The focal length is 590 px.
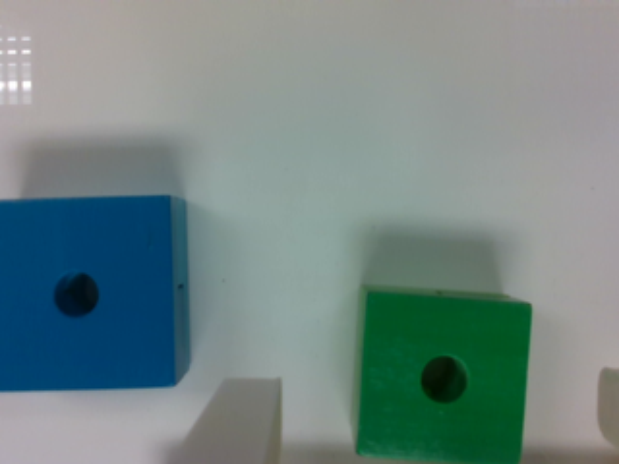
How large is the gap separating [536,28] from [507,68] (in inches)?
0.75

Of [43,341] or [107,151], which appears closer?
[43,341]

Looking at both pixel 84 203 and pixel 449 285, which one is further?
pixel 449 285

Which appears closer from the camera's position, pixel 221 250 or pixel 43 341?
pixel 43 341

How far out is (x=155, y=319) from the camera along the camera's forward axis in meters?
0.208

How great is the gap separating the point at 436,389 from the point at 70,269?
13.8cm

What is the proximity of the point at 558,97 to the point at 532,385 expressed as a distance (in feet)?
0.373

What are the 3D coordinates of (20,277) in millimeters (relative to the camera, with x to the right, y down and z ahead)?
(-100, 16, 207)

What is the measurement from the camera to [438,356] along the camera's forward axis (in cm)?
22.7

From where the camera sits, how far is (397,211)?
235mm

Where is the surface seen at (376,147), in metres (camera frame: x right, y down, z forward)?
(0.026, -0.033, 0.234)

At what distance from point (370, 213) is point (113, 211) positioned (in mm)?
96

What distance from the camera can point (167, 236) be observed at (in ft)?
0.681

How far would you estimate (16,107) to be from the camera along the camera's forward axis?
0.763 ft

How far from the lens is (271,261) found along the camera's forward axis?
235 mm

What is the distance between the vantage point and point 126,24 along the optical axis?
0.232 m

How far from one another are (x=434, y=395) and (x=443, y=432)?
0.013 metres

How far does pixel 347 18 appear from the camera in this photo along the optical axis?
0.232m

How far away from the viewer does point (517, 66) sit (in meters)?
0.233

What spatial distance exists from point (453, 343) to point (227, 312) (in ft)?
0.289

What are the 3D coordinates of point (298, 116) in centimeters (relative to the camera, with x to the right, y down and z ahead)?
(-0.5, -4.5, 23.4)
